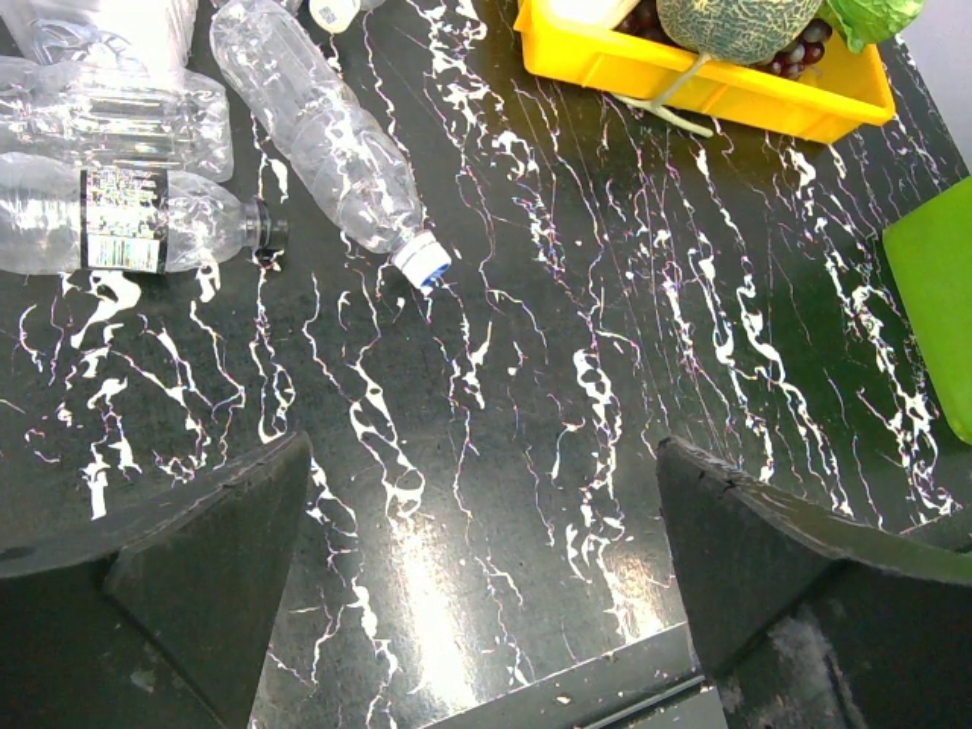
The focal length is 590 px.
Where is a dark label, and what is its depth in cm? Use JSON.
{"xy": [123, 201], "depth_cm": 31.0}
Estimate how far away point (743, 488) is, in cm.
10.4
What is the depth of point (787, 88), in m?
0.51
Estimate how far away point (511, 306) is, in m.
0.43
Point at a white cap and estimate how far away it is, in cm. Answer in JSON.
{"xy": [422, 258], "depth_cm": 37.2}
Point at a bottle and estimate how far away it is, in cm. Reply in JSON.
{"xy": [353, 167], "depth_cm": 36.3}
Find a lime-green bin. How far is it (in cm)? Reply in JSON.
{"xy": [930, 243], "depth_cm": 54.8}
